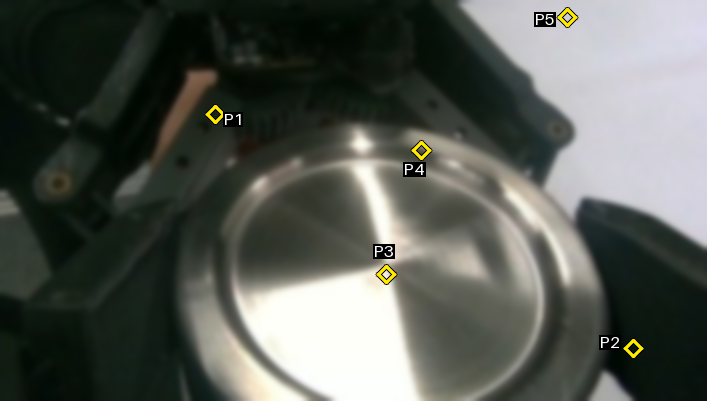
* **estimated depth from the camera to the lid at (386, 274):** 8.4cm
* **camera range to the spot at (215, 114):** 13.2cm
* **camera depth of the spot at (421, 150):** 9.8cm
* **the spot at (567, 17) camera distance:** 46.5cm
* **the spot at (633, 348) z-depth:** 8.2cm
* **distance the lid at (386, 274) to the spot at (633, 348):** 3.9cm
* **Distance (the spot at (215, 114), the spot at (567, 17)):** 42.3cm
